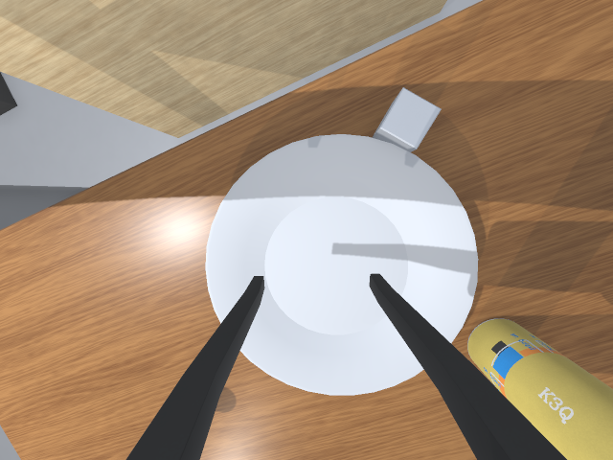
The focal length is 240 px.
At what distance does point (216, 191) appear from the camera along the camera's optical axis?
0.233m

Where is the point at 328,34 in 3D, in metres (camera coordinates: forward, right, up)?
(0.735, 0.065, 0.590)

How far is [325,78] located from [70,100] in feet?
4.449

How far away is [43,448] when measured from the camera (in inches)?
11.73

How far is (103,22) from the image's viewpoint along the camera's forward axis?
44.5 centimetres

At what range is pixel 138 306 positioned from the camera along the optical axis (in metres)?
0.258

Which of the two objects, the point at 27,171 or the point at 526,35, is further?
the point at 27,171

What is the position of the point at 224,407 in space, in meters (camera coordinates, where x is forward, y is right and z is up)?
(0.268, -0.090, -0.196)

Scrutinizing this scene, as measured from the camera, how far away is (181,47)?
22.33 inches

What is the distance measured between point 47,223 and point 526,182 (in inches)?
18.18

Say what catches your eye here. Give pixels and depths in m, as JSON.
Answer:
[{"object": "can", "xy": [546, 389], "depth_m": 0.154}, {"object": "plate", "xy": [329, 255], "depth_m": 0.228}, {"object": "cube", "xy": [407, 121], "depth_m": 0.180}]

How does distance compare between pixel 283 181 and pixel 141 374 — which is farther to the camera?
pixel 141 374

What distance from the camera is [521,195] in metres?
0.210

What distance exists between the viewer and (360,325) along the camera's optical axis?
23.6 cm

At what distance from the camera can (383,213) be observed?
0.716 feet

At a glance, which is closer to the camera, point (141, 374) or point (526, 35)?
point (526, 35)

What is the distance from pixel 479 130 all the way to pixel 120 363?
42.8cm

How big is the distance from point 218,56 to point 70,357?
0.707 meters
